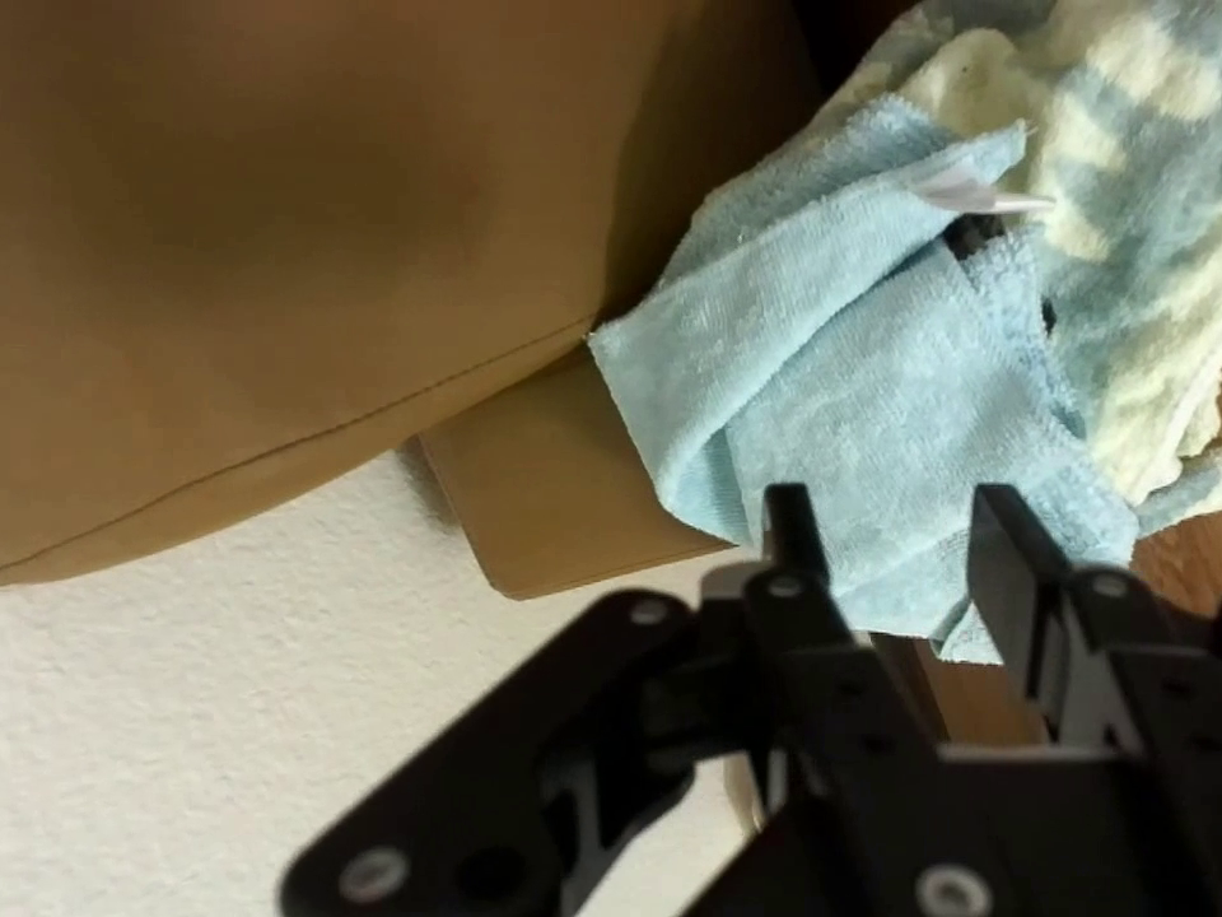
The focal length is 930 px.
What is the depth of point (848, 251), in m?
0.278
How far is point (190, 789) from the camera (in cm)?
34.0
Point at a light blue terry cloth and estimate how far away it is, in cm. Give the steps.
Location: (828, 361)
Opposite edges: (663, 504), (1043, 330)
Apparent span = √((1043 - 663)² + (504 - 330)²) = 418 px
True span ≈ 13.7 cm
Distance from the camera = focal length · true span / apparent span = 930 · 13.7 / 418 = 30.5 cm
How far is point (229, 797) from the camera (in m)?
0.353
